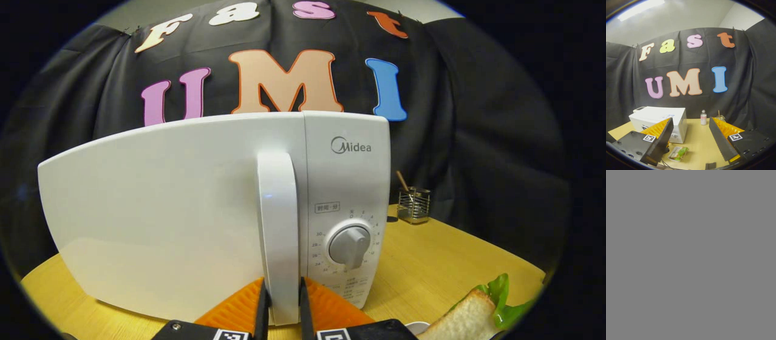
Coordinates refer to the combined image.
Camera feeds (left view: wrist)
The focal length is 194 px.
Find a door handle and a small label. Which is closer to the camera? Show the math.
Door handle: at (277, 229), depth ≈ 10.5 cm
Small label: at (325, 207), depth ≈ 13.7 cm
Depths: 10.5 < 13.7
Answer: door handle
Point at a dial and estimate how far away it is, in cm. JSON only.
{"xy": [349, 245], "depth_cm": 14.0}
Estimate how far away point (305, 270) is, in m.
0.147
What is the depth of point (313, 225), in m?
0.139
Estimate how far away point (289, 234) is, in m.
0.106
